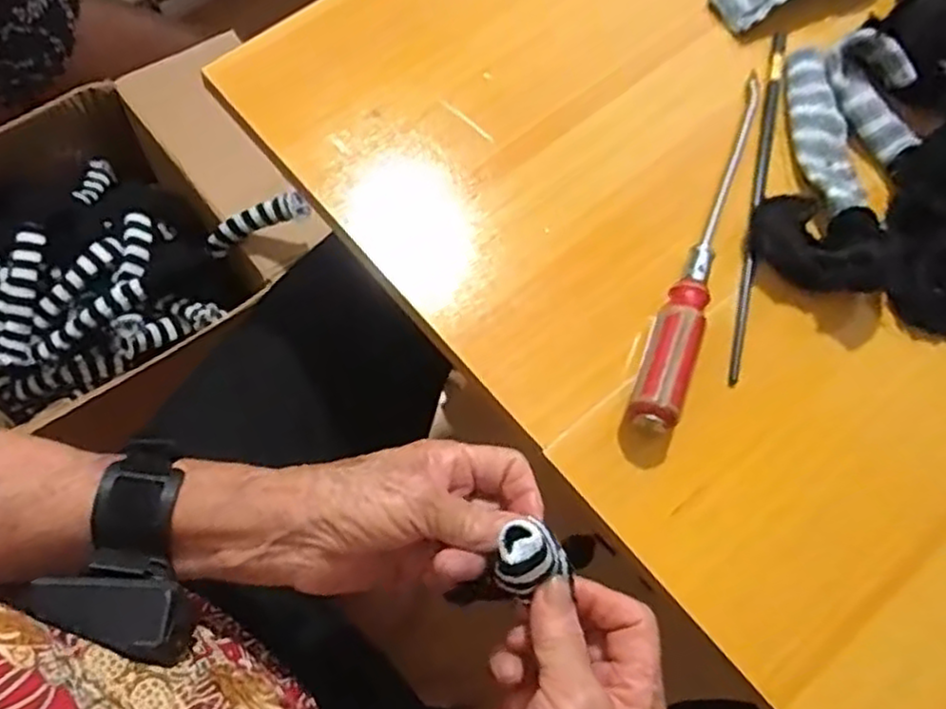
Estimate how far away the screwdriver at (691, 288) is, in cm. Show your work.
Edge pixels: (756, 74), (648, 429)
Physical size across the line of sight ≈ 19.9 cm
Size in the image = √((756 − 648)² + (429 − 74)²) = 371 px
Focal length ≈ 710 px
Depth = focal length × physical size ÷ size in the image = 710 × 19.9 ÷ 371 = 38.1 cm
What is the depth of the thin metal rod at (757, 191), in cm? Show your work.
Edge pixels: (780, 33), (733, 386)
Physical size across the line of sight ≈ 20.2 cm
Size in the image = √((780 − 733)² + (386 − 33)²) = 356 px
Depth = focal length × physical size ÷ size in the image = 710 × 20.2 ÷ 356 = 40.3 cm
